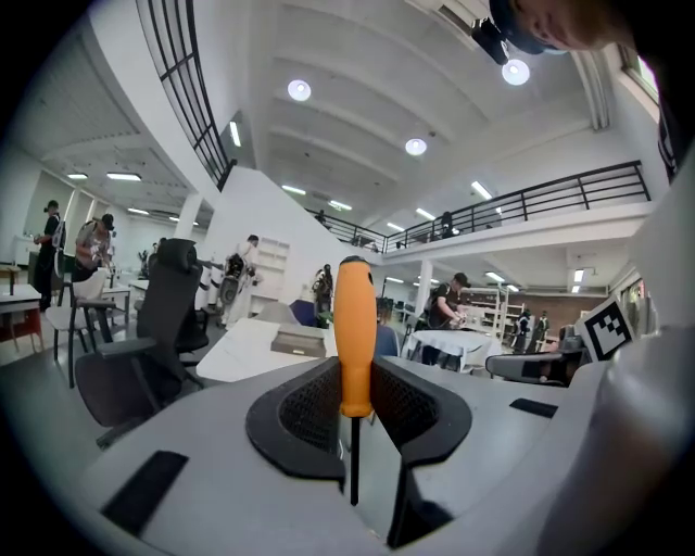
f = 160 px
which farther the surface at (245,214) or the surface at (357,127) - The surface at (357,127).
depth diff the surface at (253,191) - the surface at (480,359) - 2.16 m.
true distance the surface at (245,214) to the surface at (283,279) - 1.82 m.
the surface at (310,252) camera depth - 3.92 m.
the surface at (282,269) observed depth - 3.59 m.
